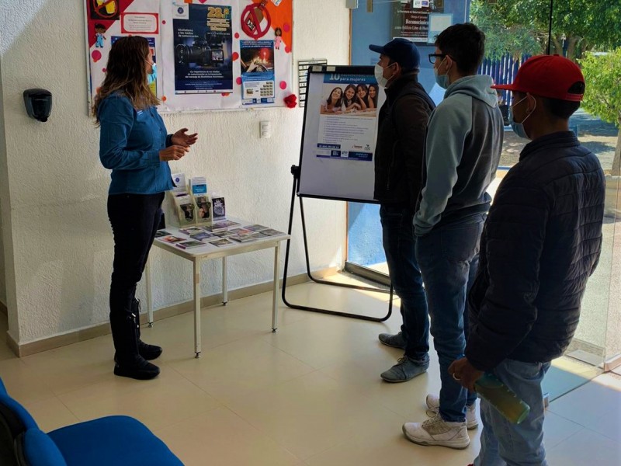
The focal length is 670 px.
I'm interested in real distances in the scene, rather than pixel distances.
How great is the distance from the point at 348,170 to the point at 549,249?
245cm

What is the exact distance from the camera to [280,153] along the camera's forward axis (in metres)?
4.54

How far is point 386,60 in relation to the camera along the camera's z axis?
3.07m

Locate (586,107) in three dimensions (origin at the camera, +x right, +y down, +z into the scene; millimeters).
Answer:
(1220, -554, 2941)

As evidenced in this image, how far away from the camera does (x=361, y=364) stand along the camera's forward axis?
3.54 meters

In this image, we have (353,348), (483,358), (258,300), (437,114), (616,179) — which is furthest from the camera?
(258,300)

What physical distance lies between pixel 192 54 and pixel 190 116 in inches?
14.4

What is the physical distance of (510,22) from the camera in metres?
3.28

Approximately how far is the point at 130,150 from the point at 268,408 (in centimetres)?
138

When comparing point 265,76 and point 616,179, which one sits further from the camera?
point 265,76

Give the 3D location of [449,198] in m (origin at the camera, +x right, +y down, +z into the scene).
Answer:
(0.53, -0.13, 2.55)

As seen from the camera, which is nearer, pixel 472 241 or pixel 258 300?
pixel 472 241

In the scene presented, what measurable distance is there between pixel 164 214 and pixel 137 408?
131cm

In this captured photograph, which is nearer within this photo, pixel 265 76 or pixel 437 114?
pixel 437 114

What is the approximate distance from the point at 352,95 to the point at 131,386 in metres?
2.10

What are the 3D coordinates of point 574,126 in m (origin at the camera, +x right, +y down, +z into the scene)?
(1.15, -0.46, 2.91)

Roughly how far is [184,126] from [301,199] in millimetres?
893

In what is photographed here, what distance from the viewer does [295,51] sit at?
14.7ft

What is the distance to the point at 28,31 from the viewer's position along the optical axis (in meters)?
3.37

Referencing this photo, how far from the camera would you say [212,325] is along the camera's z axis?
4.06 m

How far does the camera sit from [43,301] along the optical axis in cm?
364

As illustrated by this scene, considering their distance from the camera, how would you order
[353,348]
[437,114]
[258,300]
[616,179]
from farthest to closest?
1. [258,300]
2. [353,348]
3. [616,179]
4. [437,114]

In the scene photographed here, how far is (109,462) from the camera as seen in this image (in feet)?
6.10
